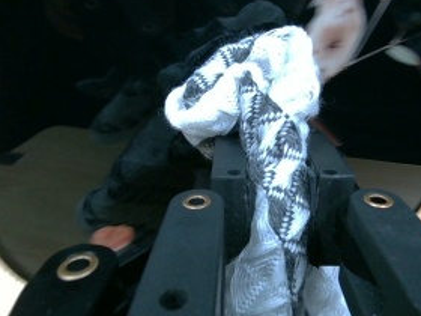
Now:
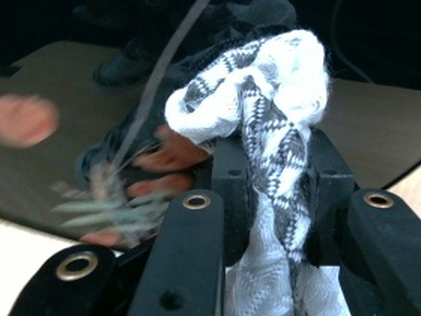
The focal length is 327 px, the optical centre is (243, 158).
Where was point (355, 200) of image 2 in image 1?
on the gripper
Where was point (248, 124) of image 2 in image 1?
moved
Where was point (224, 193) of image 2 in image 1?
on the gripper
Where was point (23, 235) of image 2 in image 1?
hidden
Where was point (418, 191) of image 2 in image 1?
hidden
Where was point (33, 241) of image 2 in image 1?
hidden
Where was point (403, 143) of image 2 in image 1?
hidden
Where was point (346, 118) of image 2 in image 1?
hidden
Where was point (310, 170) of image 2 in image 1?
on the gripper
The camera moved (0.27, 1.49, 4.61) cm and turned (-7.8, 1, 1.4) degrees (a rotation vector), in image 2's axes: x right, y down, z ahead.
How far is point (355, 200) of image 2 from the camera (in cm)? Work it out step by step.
Same point in image 1: it moves with the camera, so can't triangulate
Depth by eye ≈ 7.4 cm
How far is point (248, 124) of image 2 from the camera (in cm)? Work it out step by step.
Same point in image 1: it moved, so can't triangulate
Depth by eye ≈ 8.5 cm
